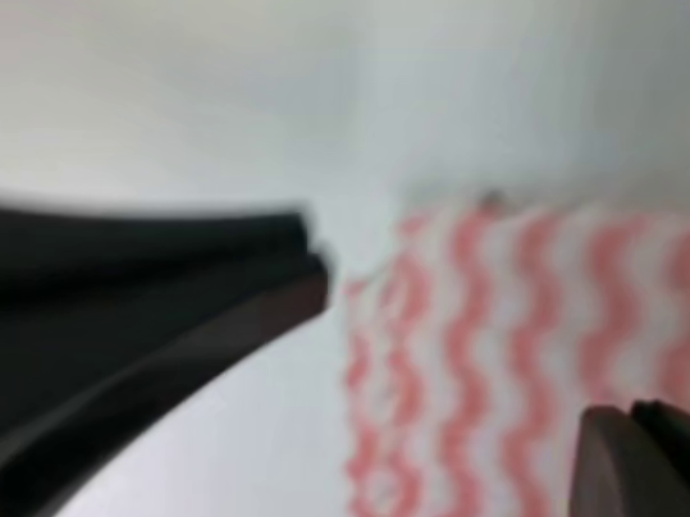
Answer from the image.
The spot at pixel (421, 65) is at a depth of seventeen centimetres.
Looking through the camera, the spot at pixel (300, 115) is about nineteen centimetres away.
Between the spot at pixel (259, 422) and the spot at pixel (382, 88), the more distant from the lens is the spot at pixel (259, 422).
